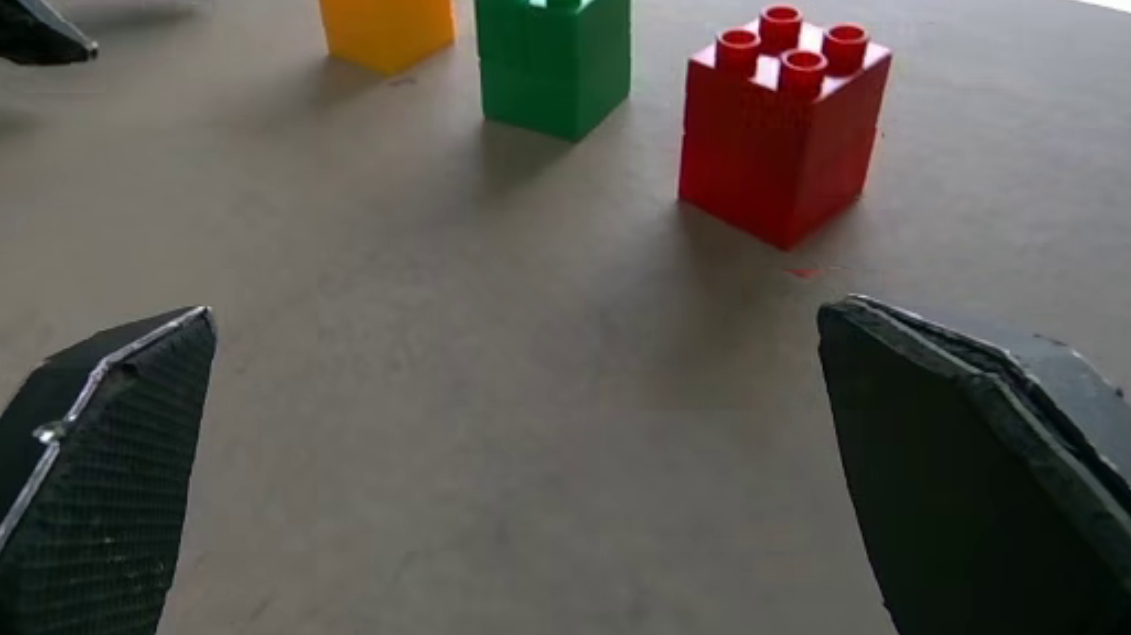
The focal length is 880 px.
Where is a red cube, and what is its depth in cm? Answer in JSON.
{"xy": [781, 122], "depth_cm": 18.2}
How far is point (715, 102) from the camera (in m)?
0.192
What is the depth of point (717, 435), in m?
0.156
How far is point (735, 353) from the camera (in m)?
0.171
